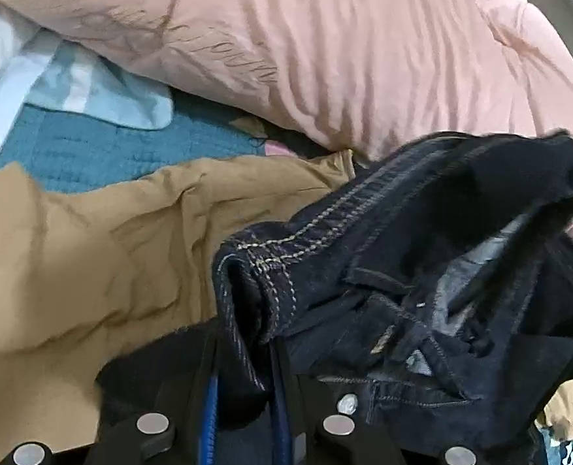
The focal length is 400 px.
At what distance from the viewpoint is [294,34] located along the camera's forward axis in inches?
10.83

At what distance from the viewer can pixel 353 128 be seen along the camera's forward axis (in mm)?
349

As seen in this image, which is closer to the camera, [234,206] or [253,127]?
[234,206]

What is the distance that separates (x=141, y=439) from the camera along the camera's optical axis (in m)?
0.07

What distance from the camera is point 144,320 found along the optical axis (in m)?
0.21

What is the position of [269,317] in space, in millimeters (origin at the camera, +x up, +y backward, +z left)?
(-23, -106, 4)

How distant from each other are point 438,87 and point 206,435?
0.36m

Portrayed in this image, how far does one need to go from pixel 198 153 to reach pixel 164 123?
0.04m

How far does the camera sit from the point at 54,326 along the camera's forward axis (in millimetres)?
166

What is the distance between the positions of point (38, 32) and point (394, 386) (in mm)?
374

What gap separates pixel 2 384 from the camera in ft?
0.47

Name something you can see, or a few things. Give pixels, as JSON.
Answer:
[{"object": "dark blue denim jacket", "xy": [426, 285]}]

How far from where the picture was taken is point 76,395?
161 millimetres

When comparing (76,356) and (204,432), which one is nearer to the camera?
(204,432)

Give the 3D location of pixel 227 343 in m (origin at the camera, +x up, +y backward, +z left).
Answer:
(-0.029, -0.100, 0.015)

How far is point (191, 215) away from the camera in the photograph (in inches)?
10.50

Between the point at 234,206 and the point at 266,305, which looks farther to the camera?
the point at 234,206

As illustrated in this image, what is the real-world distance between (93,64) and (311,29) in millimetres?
186
